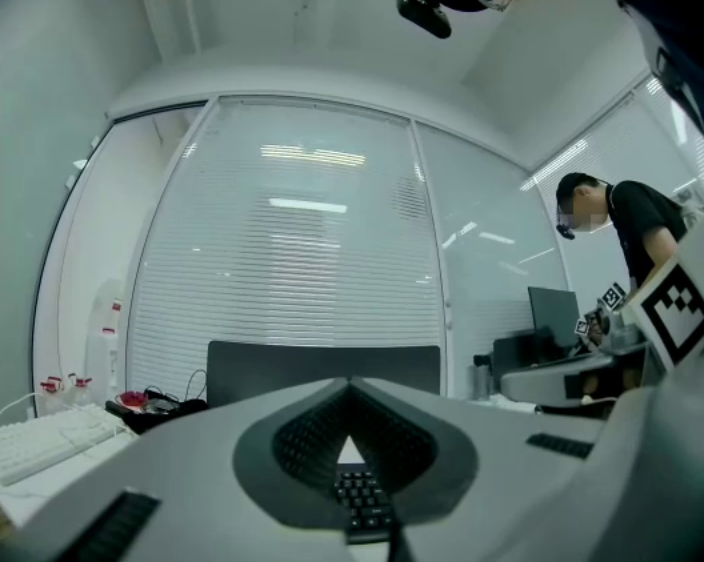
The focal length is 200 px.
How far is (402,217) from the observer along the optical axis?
845 mm

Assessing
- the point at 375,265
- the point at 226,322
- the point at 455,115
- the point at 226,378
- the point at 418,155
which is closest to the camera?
the point at 226,378

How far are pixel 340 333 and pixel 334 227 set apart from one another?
401 millimetres

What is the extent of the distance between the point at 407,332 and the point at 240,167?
0.977m

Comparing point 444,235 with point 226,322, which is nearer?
point 226,322

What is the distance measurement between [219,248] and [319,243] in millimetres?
368

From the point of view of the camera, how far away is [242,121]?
81.8 cm

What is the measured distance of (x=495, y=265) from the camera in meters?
0.901

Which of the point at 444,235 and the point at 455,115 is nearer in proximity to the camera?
the point at 444,235

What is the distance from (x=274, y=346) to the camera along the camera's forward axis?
56.9cm

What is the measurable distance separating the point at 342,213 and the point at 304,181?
22.0 centimetres

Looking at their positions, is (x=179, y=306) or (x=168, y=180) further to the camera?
(x=168, y=180)

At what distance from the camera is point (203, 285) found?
591 mm

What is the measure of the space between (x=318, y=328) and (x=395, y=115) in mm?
1333

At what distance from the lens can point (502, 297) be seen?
0.860 metres

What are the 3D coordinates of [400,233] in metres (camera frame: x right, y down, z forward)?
(0.204, -0.199, 0.819)

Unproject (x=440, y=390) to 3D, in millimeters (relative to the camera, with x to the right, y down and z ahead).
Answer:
(336, 413, 668)

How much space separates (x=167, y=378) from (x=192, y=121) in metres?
1.250

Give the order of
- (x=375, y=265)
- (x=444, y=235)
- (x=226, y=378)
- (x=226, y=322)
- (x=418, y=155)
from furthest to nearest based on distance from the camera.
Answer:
(x=418, y=155), (x=444, y=235), (x=375, y=265), (x=226, y=322), (x=226, y=378)

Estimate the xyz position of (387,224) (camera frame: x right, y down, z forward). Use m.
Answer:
(0.148, -0.237, 0.816)

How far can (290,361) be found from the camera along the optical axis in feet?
1.863

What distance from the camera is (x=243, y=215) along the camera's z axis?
69.0 cm

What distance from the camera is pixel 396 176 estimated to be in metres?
0.911
